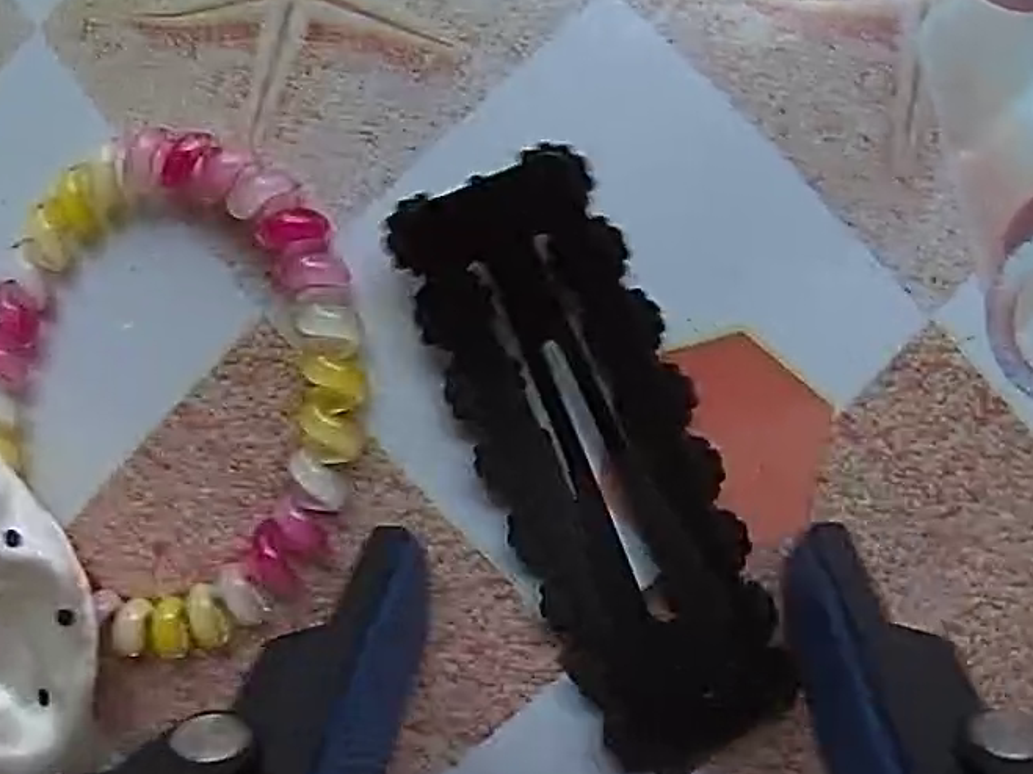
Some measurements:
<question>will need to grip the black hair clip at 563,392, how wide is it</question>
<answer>approx. 2.7 centimeters</answer>
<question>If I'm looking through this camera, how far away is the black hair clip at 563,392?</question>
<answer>approx. 12.4 centimeters</answer>
